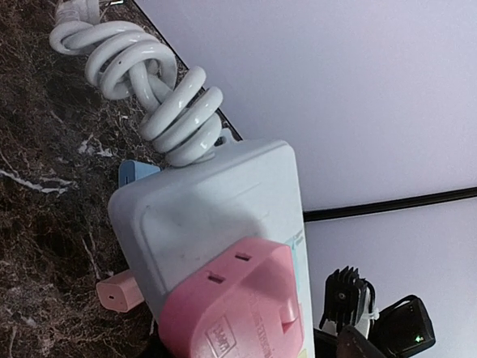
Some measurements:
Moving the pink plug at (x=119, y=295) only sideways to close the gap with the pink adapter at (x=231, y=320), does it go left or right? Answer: right
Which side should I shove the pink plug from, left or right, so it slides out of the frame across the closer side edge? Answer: right
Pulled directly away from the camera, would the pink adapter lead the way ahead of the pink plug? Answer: no
